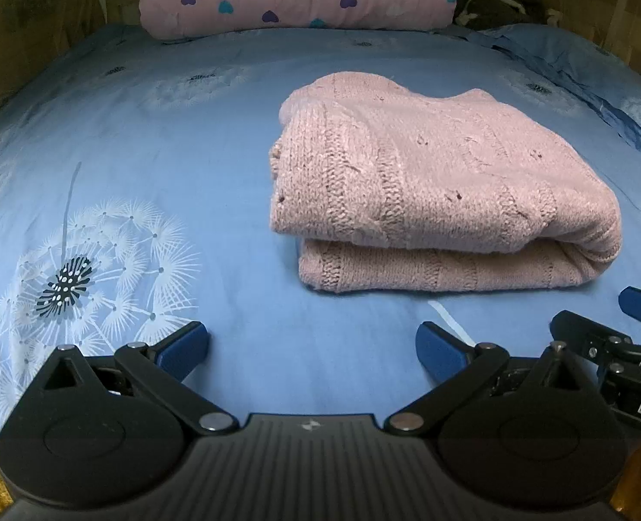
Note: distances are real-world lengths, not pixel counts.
Estimate the distance that separates the spot at pixel (531, 467) and the spot at pixel (336, 134). Spell it out.
Answer:
thirteen centimetres
I'd like the distance from the camera to the spot at pixel (492, 463). Spell it out.
Answer:
five centimetres
Which one is more in the foreground, the spot at pixel (197, 212) or the spot at pixel (336, 134)?
Answer:
the spot at pixel (336, 134)
